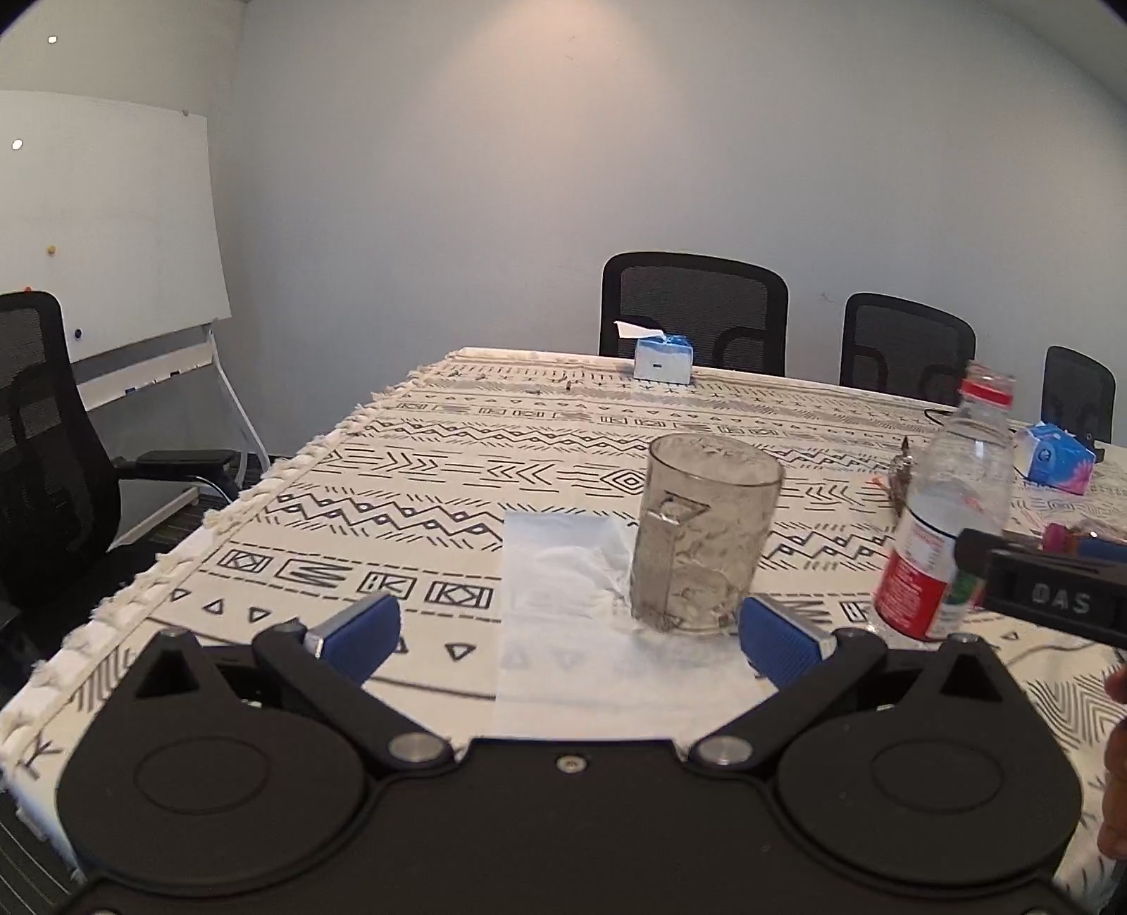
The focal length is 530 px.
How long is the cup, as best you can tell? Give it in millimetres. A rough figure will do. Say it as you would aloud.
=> one hundred eleven millimetres
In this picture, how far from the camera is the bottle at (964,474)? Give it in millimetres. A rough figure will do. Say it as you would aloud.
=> two hundred eleven millimetres
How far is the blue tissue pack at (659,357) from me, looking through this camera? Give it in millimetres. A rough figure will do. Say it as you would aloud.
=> eight hundred seventy-one millimetres
